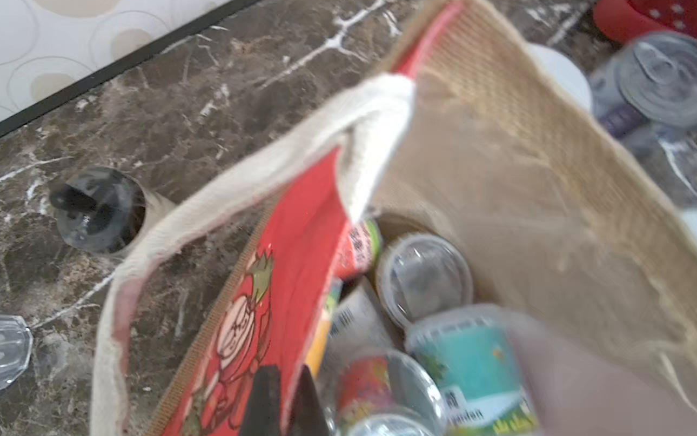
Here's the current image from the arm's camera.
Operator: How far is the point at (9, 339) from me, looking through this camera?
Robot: About 30.0 centimeters.
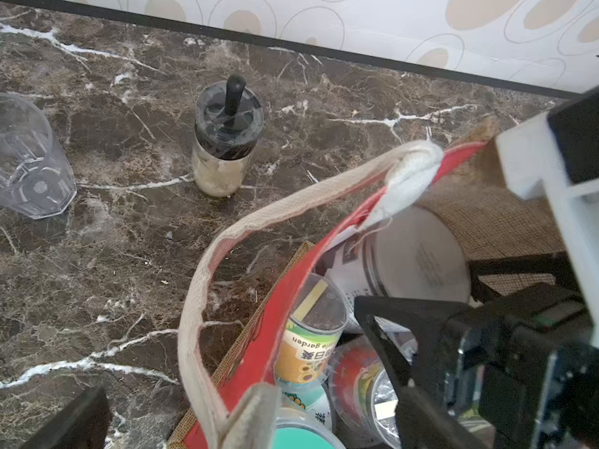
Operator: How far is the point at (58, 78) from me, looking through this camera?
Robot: About 31.6 centimeters.
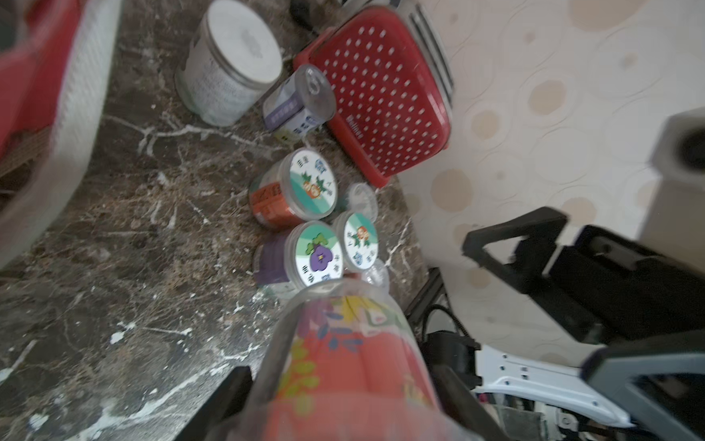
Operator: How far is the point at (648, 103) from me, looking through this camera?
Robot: About 48.8 centimeters.
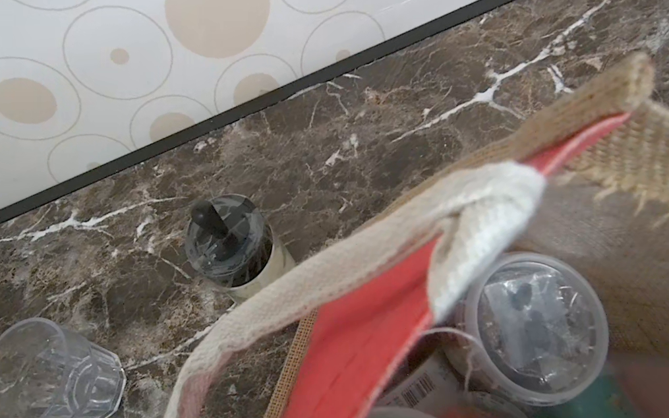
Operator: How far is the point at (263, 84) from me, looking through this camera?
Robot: About 53.4 centimeters.
